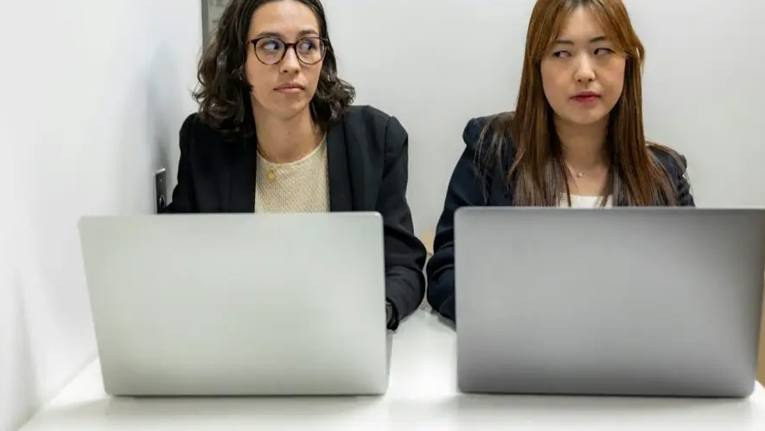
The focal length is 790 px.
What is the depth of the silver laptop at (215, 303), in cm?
98.8
